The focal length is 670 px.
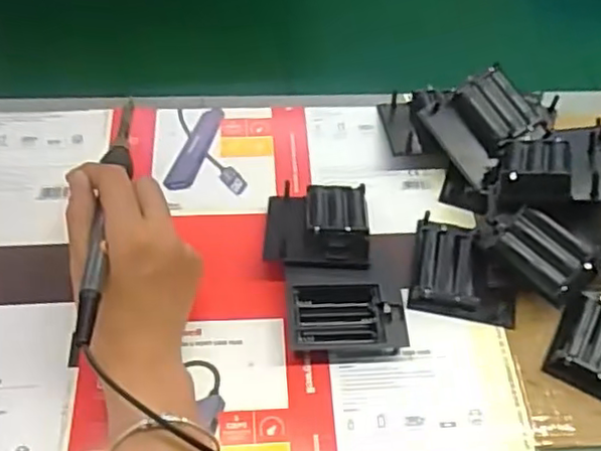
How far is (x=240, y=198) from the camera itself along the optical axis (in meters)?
0.537

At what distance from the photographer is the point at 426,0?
2.620 feet

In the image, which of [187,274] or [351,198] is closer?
[187,274]

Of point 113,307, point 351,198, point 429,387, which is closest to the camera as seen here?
point 113,307

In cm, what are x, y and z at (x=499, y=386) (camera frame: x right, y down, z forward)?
(13.5, 10.9, 45.4)

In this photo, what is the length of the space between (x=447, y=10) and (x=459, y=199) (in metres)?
0.356

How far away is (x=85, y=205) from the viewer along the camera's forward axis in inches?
16.19

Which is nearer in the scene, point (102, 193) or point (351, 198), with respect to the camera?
point (102, 193)

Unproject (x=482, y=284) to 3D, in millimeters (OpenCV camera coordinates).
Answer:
(136, 44, 498)

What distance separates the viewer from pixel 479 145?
1.748ft

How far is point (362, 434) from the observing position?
0.433 m

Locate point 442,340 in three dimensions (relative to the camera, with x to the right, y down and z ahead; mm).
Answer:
(101, 82, 474)

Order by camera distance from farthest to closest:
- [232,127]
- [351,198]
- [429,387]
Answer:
[232,127] → [351,198] → [429,387]

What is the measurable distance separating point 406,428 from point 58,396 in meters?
0.225

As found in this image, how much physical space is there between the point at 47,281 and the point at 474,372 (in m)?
0.307

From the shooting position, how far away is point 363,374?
45.6 cm

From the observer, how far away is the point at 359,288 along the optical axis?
0.475 metres

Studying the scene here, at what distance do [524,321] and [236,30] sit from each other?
53.1cm

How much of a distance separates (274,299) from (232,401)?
8.0 centimetres

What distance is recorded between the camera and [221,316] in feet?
1.566

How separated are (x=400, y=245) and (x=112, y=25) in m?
0.508

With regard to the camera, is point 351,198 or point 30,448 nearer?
point 30,448

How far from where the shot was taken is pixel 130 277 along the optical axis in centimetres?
39.9
